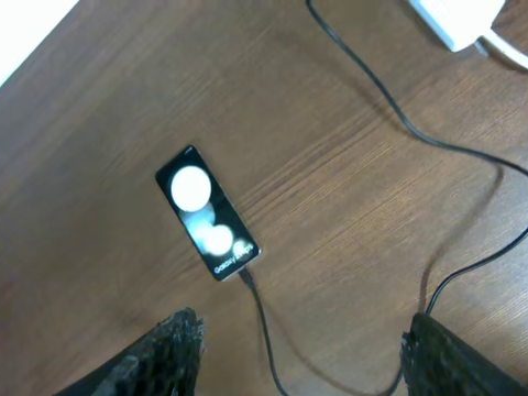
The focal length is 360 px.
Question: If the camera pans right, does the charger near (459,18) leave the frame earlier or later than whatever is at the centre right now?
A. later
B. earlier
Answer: A. later

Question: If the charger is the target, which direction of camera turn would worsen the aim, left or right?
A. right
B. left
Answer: B. left

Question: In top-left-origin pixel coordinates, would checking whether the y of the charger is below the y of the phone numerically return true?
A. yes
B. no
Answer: A. yes

